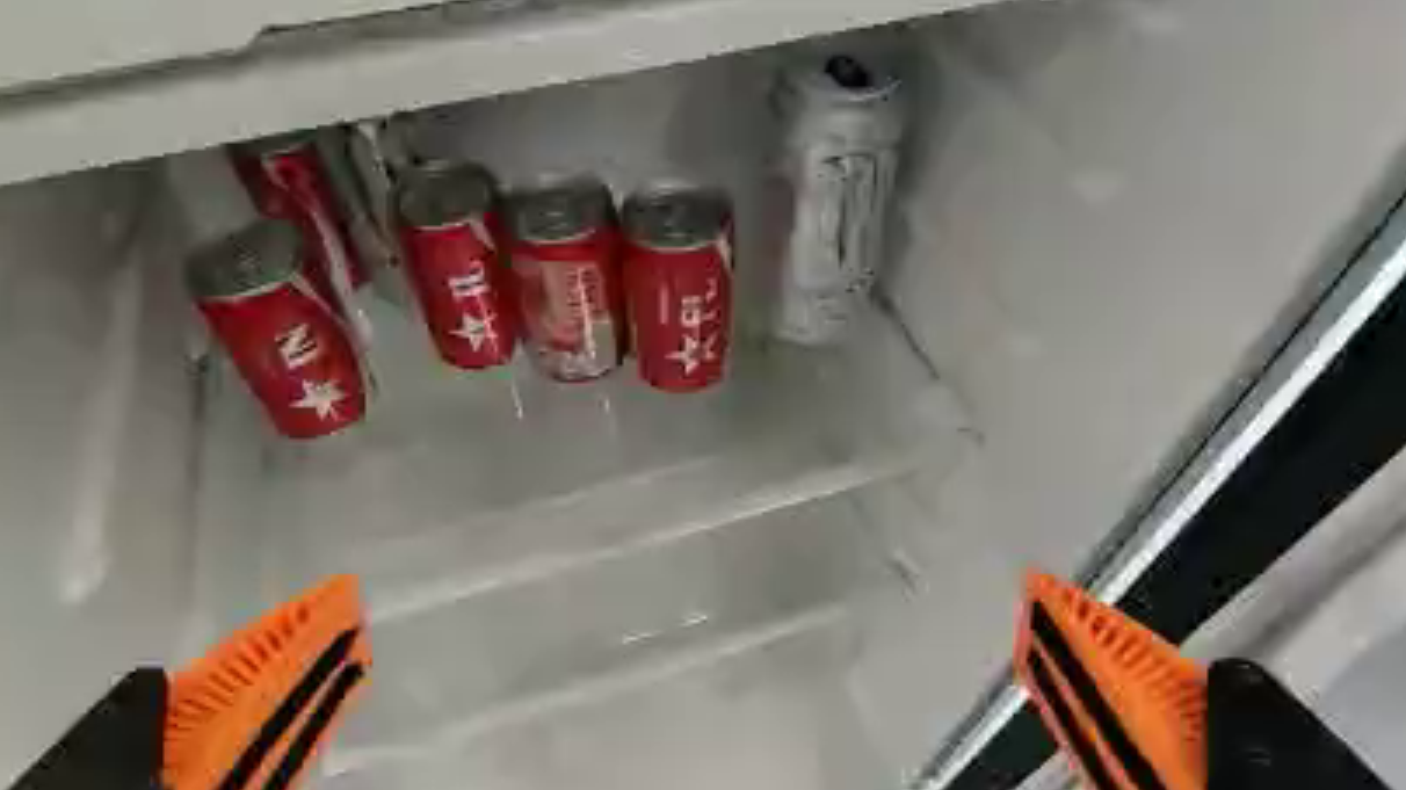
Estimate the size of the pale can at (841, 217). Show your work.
Physical size ≈ 15.1 cm
Edges: (840, 336), (844, 54)
Apparent size = √((844 - 840)² + (336 - 54)²) = 282 px
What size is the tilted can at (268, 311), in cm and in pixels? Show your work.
Physical size ≈ 10.8 cm
Edges: (230, 235), (330, 434)
Apparent size = √((330 - 230)² + (434 - 235)²) = 223 px
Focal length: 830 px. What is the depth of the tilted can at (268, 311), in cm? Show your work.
Distance from the camera = focal length × physical size / apparent size = 830 × 10.8 / 223 = 40.2 cm
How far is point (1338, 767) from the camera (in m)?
0.111
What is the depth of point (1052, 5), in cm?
30.2
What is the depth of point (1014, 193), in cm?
35.3
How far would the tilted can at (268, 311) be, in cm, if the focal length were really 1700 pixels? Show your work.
Distance from the camera = focal length × physical size / apparent size = 1700 × 10.8 / 223 = 82.3 cm
